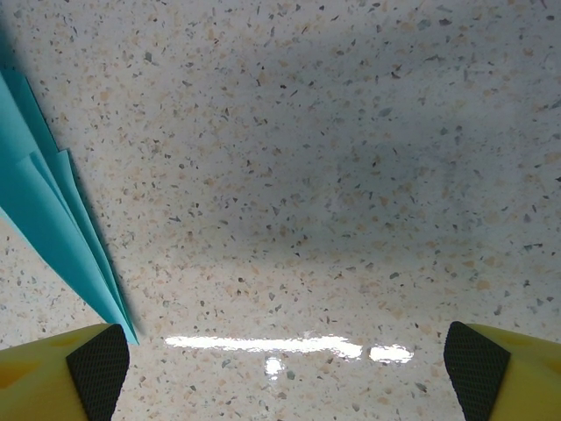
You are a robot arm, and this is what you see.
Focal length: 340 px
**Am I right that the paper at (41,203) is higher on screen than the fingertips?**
Yes.

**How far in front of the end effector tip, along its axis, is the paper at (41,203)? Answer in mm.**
Roughly 77 mm ahead of the tips.

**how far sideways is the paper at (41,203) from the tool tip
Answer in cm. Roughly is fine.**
Approximately 11 cm left.

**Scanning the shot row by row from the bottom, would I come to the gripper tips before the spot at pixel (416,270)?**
Yes.

